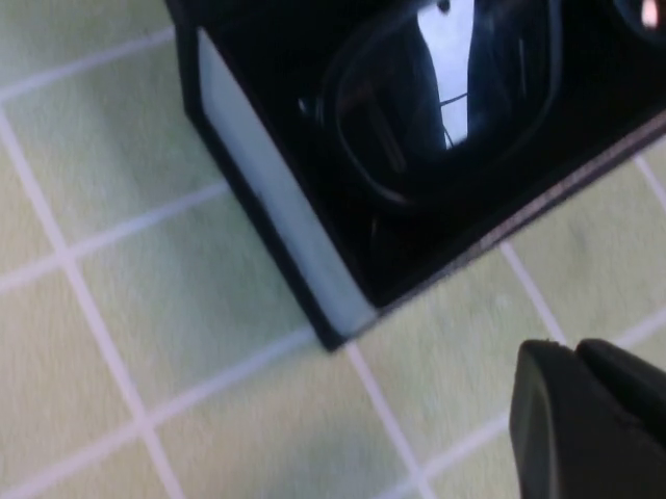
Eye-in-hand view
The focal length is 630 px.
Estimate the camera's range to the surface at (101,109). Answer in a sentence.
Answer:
In this image, the depth of the surface at (101,109) is roughly 16.0 cm.
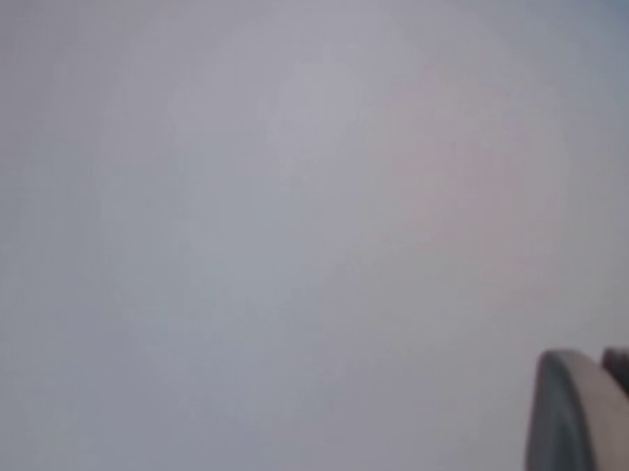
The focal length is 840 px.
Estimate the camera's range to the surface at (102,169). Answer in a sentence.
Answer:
In this image, the depth of the surface at (102,169) is roughly 74.7 cm.
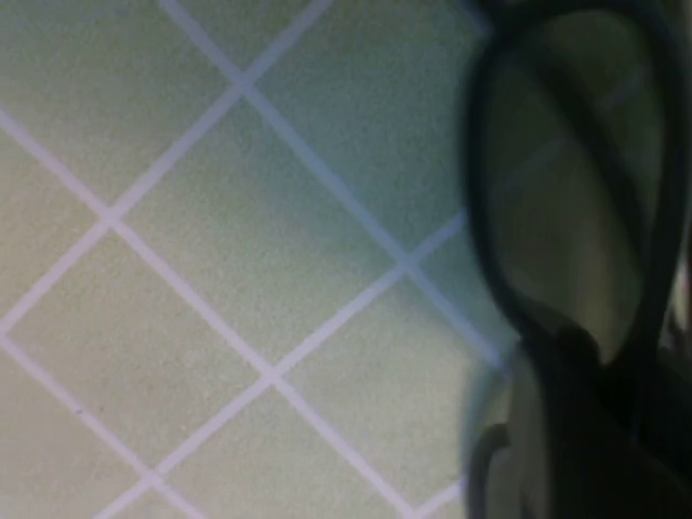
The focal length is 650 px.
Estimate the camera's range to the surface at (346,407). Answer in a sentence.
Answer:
In this image, the depth of the surface at (346,407) is roughly 16.3 cm.
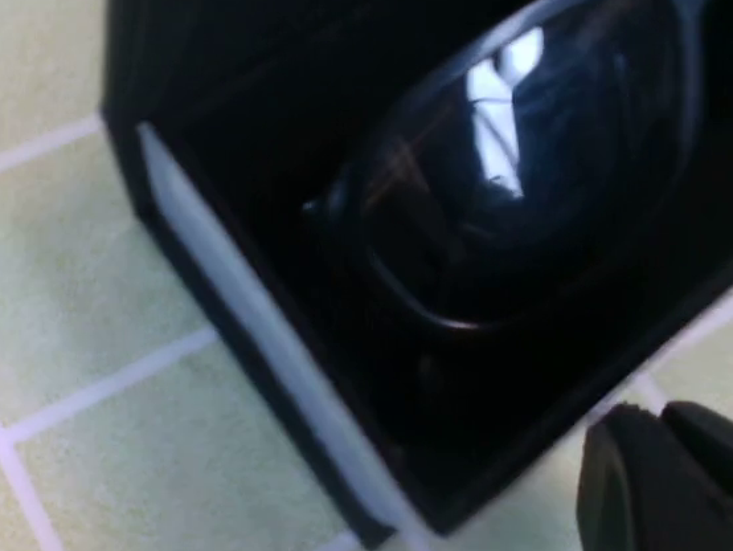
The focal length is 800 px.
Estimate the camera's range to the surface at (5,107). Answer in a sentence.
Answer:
In this image, the depth of the surface at (5,107) is roughly 14.3 cm.
